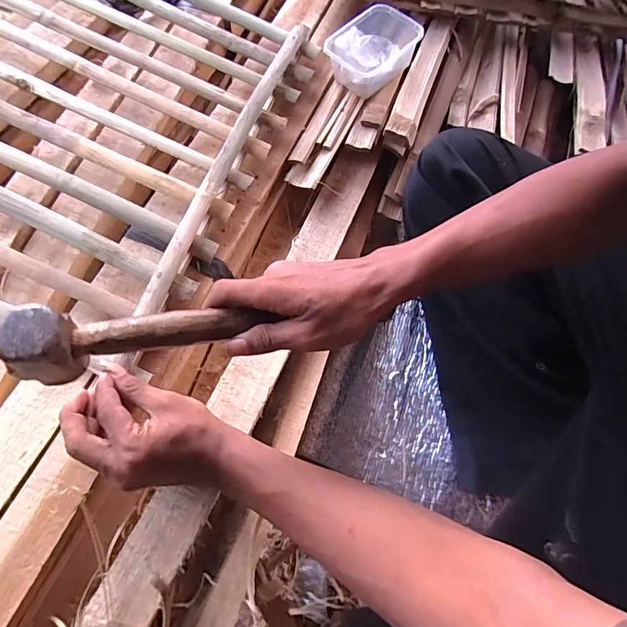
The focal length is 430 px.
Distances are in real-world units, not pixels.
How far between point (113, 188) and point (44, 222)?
74 mm

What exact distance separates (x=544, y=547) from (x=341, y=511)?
21.6 cm

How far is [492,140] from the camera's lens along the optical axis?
0.428 metres

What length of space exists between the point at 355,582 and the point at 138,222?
0.349 m

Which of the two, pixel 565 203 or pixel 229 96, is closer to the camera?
pixel 565 203

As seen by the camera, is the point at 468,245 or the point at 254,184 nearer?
the point at 468,245

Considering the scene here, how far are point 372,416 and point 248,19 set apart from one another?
0.505m

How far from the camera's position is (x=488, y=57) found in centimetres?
55.5

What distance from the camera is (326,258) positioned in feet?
1.559

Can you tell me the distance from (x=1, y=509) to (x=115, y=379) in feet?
0.422

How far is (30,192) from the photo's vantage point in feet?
1.383

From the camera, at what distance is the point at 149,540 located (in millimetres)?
383

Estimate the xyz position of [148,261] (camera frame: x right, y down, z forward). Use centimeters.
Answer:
(-15.8, -5.2, 40.9)

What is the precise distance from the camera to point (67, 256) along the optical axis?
1.359 ft

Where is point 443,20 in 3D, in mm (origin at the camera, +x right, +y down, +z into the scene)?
(176, -399, 535)

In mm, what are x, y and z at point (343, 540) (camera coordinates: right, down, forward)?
(20, 149, 304)

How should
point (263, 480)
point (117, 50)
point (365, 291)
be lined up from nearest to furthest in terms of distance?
1. point (365, 291)
2. point (263, 480)
3. point (117, 50)

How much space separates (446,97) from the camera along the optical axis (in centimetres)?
53.1

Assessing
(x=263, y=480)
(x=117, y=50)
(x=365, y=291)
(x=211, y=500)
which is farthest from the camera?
(x=117, y=50)

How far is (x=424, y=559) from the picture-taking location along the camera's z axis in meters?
0.284

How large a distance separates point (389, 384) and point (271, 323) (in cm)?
27.4

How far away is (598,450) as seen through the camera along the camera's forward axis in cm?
39.1

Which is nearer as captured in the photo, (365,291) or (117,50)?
(365,291)
